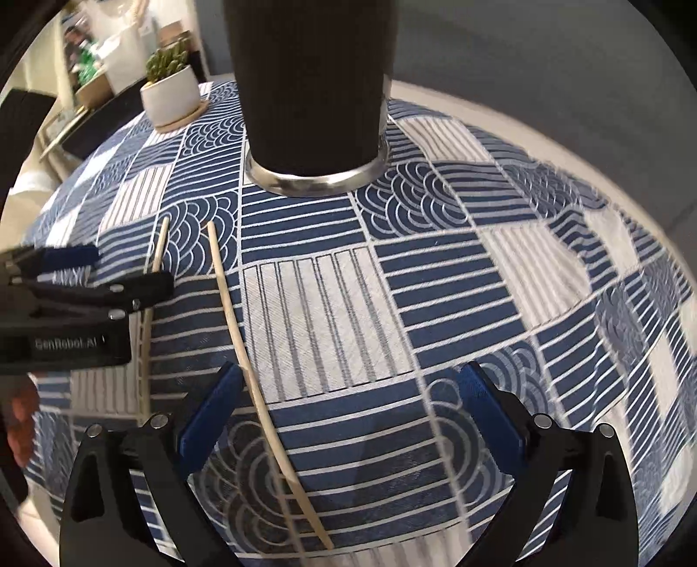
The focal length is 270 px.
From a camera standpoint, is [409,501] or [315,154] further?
[315,154]

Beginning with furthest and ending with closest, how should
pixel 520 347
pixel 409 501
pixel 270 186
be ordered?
pixel 270 186 > pixel 520 347 > pixel 409 501

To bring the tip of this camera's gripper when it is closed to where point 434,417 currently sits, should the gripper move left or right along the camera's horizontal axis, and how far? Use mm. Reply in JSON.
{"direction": "right", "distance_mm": 37}

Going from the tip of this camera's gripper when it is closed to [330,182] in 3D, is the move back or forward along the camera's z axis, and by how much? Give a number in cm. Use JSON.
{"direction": "forward", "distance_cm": 3.7}

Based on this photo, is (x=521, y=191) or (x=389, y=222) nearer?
(x=389, y=222)

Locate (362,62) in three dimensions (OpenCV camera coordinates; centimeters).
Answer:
(0.7, -11.9, 10.2)

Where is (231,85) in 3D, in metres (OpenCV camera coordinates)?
(-0.180, -0.319, 0.297)

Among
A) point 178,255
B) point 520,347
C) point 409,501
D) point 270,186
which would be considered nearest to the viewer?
point 409,501

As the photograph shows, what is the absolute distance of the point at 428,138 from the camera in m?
0.21

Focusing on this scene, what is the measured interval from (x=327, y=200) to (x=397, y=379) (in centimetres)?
11.7

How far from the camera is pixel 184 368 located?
0.371 ft

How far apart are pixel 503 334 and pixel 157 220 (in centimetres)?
24.3

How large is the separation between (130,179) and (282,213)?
20.0cm

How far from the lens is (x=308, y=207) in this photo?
0.538ft

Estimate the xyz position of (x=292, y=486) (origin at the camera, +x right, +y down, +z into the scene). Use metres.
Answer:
(-0.024, 0.084, 0.091)

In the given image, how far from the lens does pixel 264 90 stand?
11.3 cm

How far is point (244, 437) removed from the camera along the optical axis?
100mm

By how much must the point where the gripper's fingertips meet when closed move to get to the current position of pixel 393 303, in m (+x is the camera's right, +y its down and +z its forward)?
(0.022, -0.030, 0.004)

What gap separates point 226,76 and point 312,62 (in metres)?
0.49

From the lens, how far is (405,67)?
0.859 feet

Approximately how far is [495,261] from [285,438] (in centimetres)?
15.1

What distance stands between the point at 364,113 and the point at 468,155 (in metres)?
0.12

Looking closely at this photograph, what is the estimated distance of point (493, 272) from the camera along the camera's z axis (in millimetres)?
143

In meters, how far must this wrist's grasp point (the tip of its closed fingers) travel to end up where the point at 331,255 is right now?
0.06

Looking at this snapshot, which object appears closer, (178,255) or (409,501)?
(409,501)

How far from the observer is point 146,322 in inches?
4.87

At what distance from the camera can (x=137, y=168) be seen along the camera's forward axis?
202 mm
